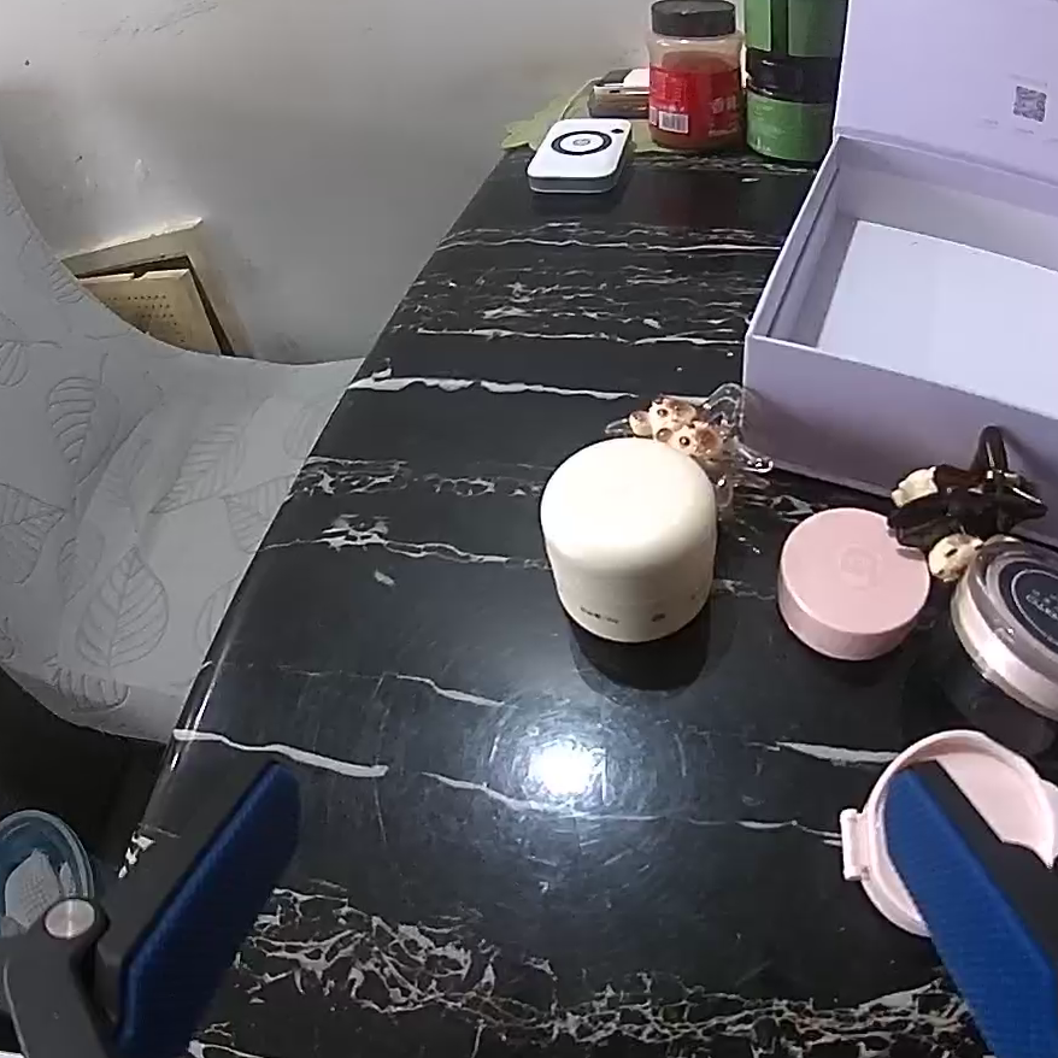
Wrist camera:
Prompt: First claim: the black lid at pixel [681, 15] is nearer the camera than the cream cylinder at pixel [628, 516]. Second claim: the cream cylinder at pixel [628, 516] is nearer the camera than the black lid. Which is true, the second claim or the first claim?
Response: the second claim

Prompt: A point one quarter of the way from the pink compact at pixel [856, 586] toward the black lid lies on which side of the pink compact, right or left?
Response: left

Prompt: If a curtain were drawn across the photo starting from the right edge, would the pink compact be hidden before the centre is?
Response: yes

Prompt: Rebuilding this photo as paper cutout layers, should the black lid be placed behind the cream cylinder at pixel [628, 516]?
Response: yes

